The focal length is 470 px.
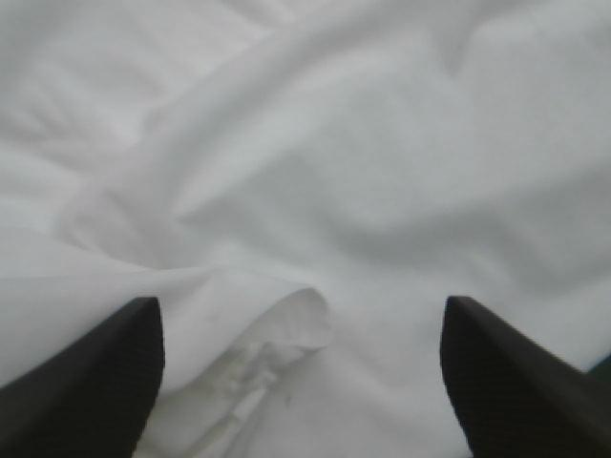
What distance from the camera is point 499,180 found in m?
0.230

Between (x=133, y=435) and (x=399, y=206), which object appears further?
(x=399, y=206)

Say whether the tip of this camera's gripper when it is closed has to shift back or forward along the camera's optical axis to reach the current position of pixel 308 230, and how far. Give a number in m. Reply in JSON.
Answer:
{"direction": "forward", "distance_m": 0.093}

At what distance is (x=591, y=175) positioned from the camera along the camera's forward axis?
24.0cm

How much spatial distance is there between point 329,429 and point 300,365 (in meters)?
0.031

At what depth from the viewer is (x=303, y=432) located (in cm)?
20.7

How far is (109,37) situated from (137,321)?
154 millimetres

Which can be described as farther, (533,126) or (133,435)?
(533,126)

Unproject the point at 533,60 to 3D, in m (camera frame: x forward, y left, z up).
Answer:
(0.243, -0.118, 0.074)

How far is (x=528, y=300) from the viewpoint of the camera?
229 mm

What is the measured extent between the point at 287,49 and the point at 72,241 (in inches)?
4.99

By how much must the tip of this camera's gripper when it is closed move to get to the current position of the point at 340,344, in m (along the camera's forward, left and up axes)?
(0.092, -0.016, -0.031)

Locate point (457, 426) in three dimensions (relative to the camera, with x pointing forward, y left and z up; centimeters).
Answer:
(21.7, -7.1, -10.0)

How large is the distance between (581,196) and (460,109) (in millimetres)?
75

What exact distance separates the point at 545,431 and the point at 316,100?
0.172m

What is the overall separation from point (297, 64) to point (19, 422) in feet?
0.607

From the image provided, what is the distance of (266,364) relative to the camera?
206 millimetres

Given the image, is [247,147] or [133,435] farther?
[247,147]

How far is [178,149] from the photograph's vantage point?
20.6 cm

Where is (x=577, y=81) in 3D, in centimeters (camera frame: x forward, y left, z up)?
(24.5, -14.1, 6.4)

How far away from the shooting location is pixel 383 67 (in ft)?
0.743

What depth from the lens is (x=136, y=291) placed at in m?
0.199

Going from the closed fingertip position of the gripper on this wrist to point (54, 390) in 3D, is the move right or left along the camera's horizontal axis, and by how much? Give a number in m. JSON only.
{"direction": "left", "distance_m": 0.041}

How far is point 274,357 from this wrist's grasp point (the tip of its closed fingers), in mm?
94

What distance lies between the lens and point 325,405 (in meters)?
0.209
